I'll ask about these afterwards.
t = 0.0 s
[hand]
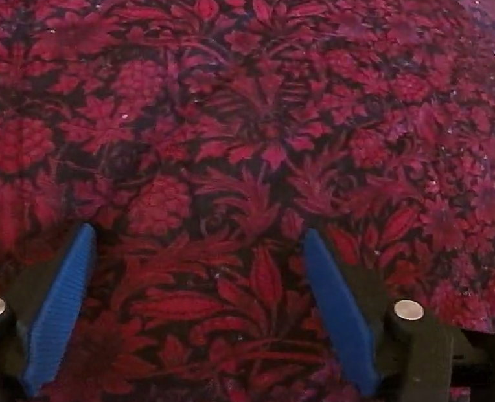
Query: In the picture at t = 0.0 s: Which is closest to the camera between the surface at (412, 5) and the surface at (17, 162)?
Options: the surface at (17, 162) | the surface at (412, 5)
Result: the surface at (17, 162)
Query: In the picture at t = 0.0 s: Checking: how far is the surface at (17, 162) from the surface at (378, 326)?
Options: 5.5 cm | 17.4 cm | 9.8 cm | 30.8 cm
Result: 9.8 cm
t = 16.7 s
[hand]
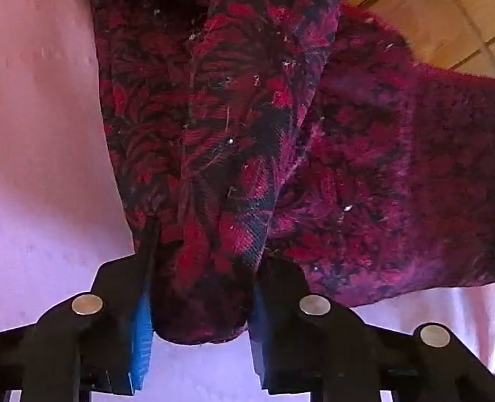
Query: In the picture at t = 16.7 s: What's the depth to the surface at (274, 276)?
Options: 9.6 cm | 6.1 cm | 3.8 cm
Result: 9.6 cm
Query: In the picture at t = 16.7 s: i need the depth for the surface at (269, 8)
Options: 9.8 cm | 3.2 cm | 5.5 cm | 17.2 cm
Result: 9.8 cm
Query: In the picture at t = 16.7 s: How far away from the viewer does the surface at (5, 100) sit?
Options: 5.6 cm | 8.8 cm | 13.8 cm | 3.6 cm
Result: 13.8 cm
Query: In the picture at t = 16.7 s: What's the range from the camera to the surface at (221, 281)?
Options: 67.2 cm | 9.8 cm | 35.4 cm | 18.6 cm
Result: 9.8 cm
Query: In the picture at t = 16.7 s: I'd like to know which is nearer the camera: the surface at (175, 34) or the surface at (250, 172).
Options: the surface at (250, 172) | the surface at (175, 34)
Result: the surface at (250, 172)
